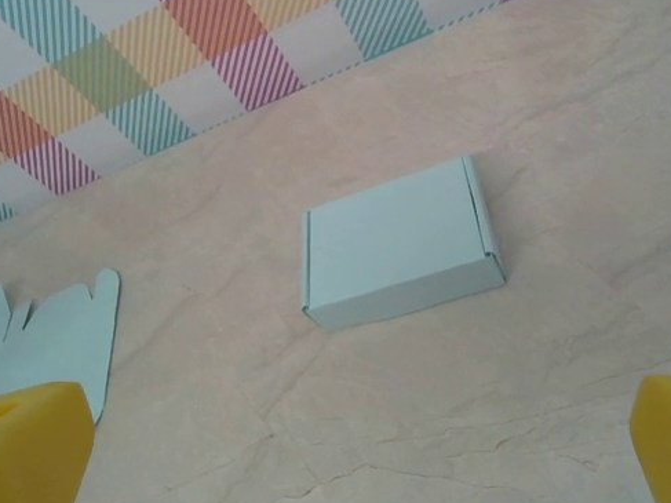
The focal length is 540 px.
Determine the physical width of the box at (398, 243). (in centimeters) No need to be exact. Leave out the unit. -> 11
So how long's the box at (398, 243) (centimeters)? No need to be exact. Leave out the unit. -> 16
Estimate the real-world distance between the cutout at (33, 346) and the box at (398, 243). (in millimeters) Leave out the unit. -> 465
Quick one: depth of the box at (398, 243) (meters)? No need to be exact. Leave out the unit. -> 0.42
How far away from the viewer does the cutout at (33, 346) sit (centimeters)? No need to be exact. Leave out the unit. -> 61
